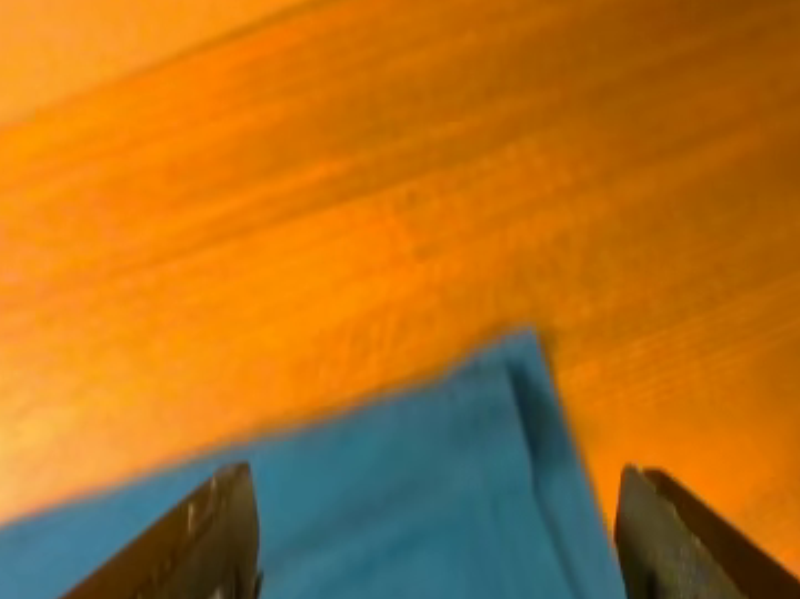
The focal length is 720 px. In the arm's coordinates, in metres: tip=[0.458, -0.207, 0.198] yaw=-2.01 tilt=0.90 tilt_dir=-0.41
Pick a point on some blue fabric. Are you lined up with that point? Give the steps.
Blue fabric: at (433, 535)
Where the gripper would land if it went straight down: (476, 568)
Gap right in the image: about -0.018 m
Gap up in the image: about 0.012 m
Image right, in the arm's axes = (cos(yaw), sin(yaw)) = (cos(-2.01), sin(-2.01)) = (-0.425, -0.905)
Image up, in the arm's axes = (-sin(yaw), cos(yaw)) = (0.905, -0.425)
Move = gap right * image right + gap up * image up = -0.018 * (-0.425, -0.905) + 0.012 * (0.905, -0.425) = (0.019, 0.011) m
New position = tip + move = (0.458, -0.207) + (0.019, 0.011) = (0.477, -0.196) m
Distance to move = sqrt(0.019^2 + 0.011^2) = 0.022 m
Lined up (within 0.02 m)? 0.022 >= 0.02, so no
